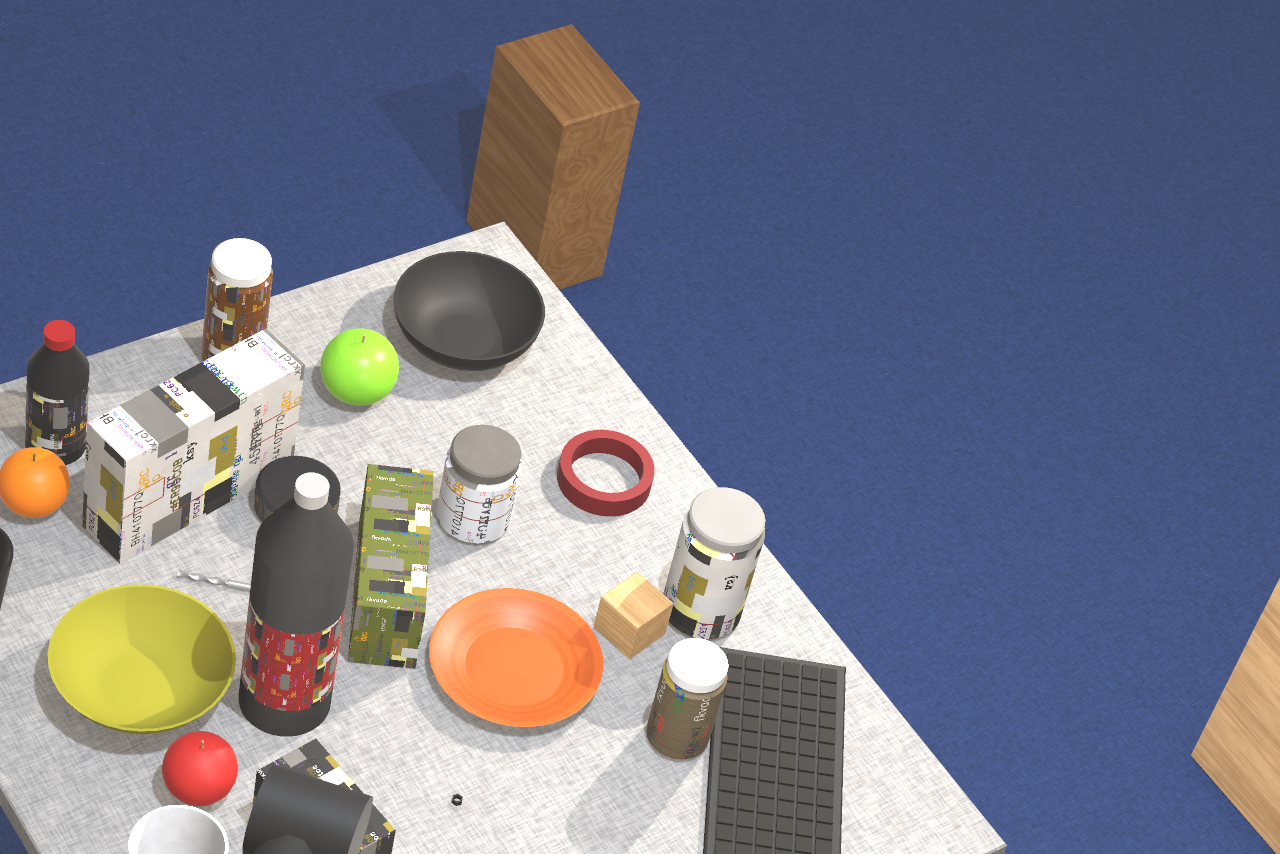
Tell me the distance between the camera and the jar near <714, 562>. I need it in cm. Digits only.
291
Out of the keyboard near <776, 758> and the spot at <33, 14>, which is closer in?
keyboard near <776, 758>
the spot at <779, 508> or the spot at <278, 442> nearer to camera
spot at <278, 442>
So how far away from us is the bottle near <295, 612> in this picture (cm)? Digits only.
270
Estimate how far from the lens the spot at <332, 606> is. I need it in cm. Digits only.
272
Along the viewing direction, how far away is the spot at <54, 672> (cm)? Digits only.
279
